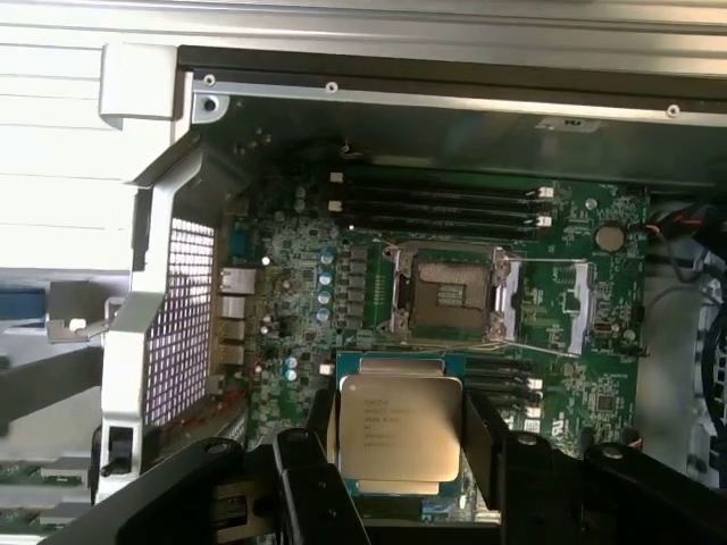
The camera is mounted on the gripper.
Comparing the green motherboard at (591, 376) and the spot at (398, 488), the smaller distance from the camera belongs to the spot at (398, 488).
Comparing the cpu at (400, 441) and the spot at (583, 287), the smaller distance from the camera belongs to the cpu at (400, 441).
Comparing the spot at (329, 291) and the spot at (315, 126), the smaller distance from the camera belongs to the spot at (315, 126).
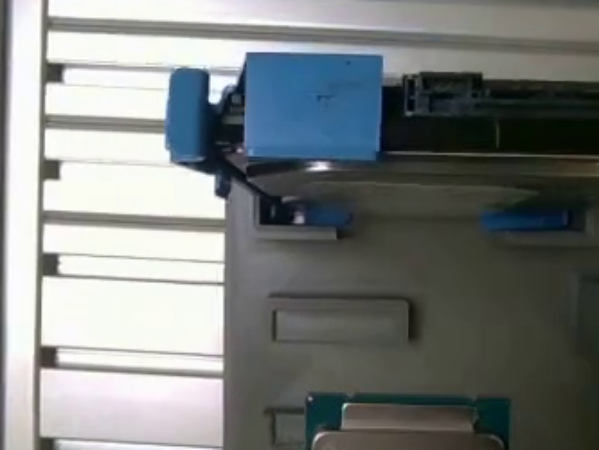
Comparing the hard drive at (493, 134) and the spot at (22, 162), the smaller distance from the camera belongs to the hard drive at (493, 134).
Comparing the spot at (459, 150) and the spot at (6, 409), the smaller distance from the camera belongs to the spot at (459, 150).
